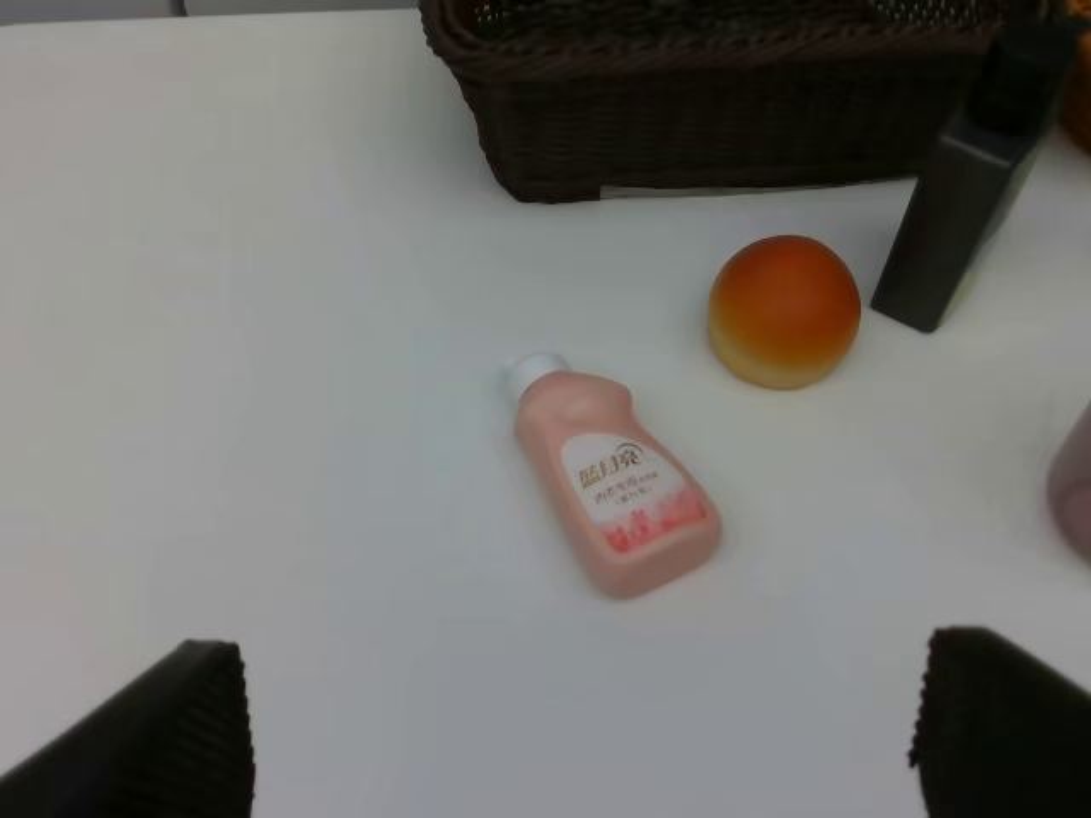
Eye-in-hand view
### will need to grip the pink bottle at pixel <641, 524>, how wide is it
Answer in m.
about 0.049 m

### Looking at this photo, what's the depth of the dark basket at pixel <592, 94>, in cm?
about 48.7 cm

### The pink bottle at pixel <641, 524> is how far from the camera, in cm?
about 39.9 cm

